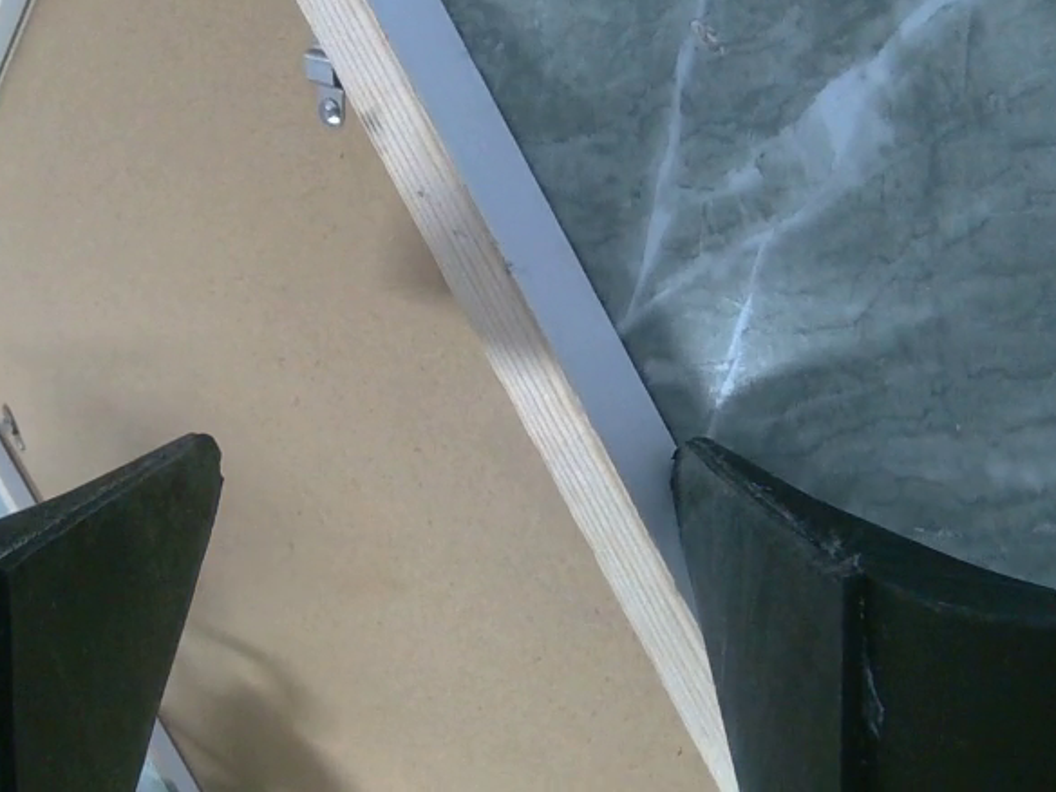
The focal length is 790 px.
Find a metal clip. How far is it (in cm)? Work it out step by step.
Location: (319, 67)
Opposite edges: (313, 46), (338, 125)
Size in pixels = √((338 - 313)² + (125 - 46)²) = 83 px
Actual size ≈ 1.6 cm
Depth = focal length × actual size / size in pixels = 790 × 1.6 / 83 = 15.2 cm
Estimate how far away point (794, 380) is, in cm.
13.7
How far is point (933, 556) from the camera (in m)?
0.09
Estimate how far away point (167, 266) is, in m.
0.22
